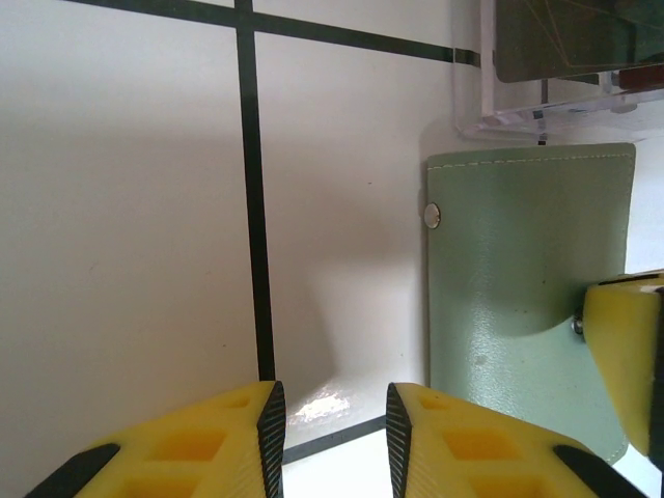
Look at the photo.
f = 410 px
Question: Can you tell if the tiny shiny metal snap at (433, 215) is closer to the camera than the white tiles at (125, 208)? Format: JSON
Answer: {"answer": false}

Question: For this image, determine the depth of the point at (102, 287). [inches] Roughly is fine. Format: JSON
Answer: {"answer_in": 3}

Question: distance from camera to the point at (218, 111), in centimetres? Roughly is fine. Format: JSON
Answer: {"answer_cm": 8}

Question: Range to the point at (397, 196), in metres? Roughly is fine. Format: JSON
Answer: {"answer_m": 0.11}

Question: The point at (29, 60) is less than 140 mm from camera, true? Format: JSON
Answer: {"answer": true}

